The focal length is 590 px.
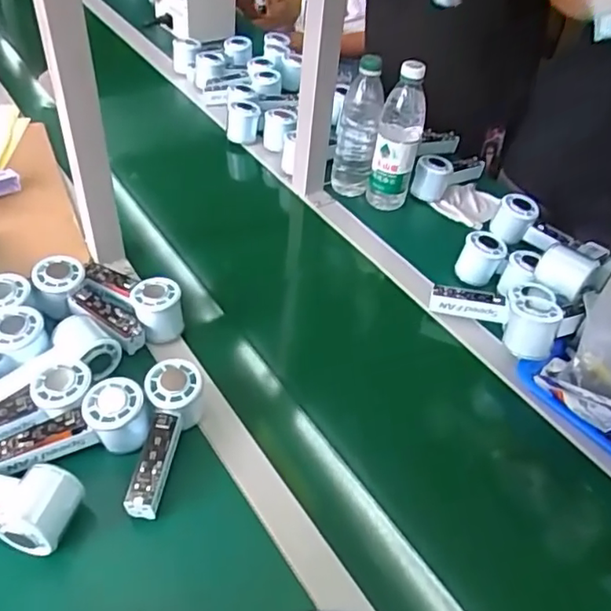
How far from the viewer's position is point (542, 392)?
2.187 feet

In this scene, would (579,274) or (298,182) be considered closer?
(579,274)

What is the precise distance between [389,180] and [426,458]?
577 mm

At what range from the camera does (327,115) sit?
36.11 inches

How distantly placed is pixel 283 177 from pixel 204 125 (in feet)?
0.787

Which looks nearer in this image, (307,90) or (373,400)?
(307,90)

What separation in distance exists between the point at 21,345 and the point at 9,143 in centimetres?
54.5

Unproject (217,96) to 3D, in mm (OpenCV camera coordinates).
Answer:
(-169, -403, 1134)

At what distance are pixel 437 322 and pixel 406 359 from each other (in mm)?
357

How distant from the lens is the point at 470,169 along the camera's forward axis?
1004 millimetres

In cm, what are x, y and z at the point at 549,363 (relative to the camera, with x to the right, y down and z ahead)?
(30.0, 7.1, 72.6)

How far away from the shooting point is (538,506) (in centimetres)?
72.8

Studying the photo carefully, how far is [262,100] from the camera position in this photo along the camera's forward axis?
1.099m

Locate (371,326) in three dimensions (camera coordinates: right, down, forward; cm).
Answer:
(12.7, 4.0, 113.8)

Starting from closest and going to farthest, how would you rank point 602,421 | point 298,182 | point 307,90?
1. point 602,421
2. point 307,90
3. point 298,182

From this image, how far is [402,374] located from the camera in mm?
1151

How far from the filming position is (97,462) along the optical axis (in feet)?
1.941

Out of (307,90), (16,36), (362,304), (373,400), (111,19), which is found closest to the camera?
(307,90)

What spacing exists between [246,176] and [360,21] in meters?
0.822

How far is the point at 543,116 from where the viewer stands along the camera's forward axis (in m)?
0.890

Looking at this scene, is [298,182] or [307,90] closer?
[307,90]

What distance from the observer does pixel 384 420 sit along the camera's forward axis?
1.220 m

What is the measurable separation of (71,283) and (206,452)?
253 millimetres
